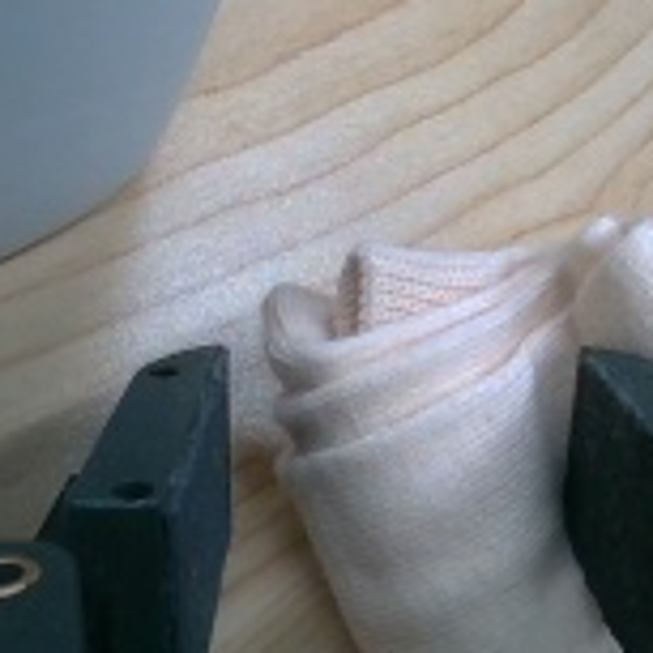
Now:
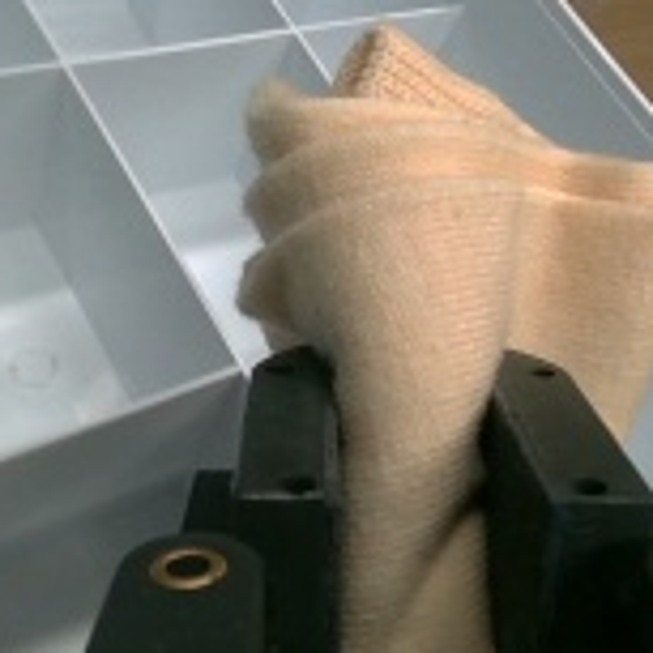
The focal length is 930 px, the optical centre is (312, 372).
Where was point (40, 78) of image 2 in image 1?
out of view
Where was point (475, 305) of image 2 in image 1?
moved
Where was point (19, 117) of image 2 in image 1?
out of view
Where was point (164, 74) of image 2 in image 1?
out of view
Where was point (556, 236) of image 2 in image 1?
moved
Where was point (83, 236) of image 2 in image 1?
out of view
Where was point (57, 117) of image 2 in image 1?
out of view
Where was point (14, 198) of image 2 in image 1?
out of view
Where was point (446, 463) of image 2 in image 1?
moved
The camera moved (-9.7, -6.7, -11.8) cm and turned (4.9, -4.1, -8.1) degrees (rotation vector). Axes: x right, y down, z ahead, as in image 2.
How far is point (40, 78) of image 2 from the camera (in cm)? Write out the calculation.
In image 1: out of view, so can't triangulate
Estimated depth: about 19.2 cm
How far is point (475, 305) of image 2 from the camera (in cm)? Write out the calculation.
In image 1: it moved, so can't triangulate
Estimated depth: about 8.9 cm
